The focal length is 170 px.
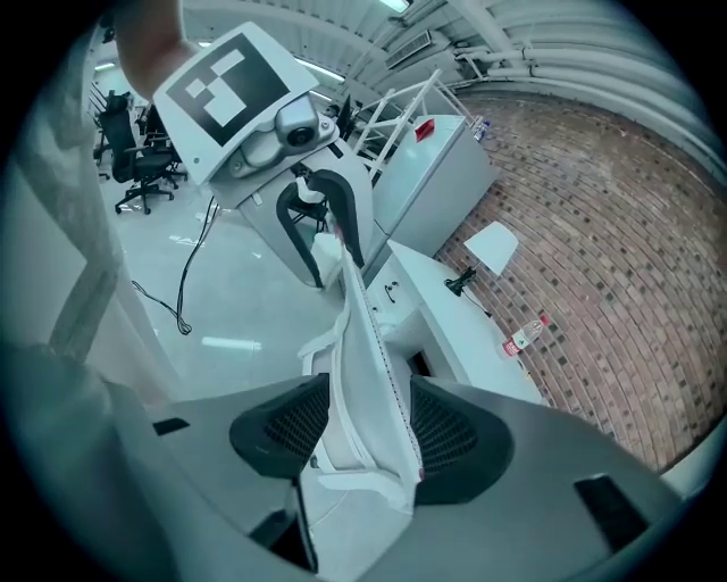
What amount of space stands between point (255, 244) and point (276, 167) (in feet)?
5.145

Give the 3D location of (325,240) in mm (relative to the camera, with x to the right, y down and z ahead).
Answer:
(-313, -392, 1231)

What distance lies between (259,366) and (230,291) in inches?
21.12

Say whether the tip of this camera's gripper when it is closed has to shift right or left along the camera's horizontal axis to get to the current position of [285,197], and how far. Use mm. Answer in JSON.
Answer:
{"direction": "left", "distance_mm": 53}

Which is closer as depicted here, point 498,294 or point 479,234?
point 479,234

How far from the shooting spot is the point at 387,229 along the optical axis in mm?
1069

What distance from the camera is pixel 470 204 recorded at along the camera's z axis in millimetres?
1061

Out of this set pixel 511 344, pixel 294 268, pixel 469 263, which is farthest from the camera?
pixel 469 263

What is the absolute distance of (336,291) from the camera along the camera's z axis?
1.460 m

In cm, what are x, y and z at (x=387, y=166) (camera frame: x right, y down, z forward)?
(16.1, -98.4, 115.2)

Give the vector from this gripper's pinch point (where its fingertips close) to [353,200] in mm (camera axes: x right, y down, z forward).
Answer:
(-4, -127, 20)

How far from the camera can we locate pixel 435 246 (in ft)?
4.232

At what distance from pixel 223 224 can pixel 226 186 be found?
1.815 m

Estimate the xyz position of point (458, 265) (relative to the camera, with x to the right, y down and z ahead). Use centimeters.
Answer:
(71.3, -21.3, 123.7)

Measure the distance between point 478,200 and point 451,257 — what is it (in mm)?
491

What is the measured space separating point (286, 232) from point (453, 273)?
1121 millimetres

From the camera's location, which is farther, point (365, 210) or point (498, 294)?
point (498, 294)

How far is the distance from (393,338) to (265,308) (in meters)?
0.813

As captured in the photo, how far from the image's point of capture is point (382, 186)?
3.883 feet

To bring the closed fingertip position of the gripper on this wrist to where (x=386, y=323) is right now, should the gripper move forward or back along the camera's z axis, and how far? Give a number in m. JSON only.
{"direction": "forward", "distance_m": 0.699}

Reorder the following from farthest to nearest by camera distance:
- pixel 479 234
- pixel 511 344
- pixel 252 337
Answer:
1. pixel 252 337
2. pixel 479 234
3. pixel 511 344

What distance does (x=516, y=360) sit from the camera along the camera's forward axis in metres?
0.635

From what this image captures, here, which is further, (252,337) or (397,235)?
(397,235)

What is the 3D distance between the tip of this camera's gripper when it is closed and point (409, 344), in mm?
967

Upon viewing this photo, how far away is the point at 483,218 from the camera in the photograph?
107.9 cm

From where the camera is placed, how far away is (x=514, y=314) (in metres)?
0.850

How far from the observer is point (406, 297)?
729mm
